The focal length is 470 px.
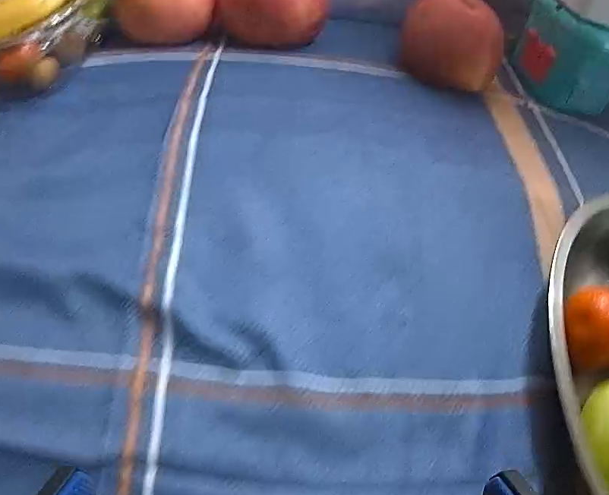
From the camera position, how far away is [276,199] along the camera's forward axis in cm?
23.7

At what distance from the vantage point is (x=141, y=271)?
0.671ft

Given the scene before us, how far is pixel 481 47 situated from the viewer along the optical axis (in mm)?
286

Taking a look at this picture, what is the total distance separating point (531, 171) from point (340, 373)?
0.19 metres

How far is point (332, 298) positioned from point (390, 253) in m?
0.04

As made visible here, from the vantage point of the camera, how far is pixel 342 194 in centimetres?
24.4

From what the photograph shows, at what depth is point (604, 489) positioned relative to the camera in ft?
0.46

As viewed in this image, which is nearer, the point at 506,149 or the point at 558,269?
the point at 558,269

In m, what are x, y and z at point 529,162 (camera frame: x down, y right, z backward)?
(-0.061, 0.148, -0.280)

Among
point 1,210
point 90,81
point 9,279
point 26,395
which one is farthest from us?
point 90,81

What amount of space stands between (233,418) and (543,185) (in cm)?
23.1

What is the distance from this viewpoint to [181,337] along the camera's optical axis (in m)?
0.19

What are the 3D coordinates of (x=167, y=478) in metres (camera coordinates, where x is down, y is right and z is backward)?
(0.087, -0.052, -0.156)

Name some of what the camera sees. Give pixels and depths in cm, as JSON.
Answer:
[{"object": "teal box", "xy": [580, 56], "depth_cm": 29.5}]

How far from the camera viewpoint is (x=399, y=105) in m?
0.30

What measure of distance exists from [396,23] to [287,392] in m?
0.33

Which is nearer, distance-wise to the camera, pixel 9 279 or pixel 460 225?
pixel 9 279

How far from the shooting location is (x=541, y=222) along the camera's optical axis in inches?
9.87
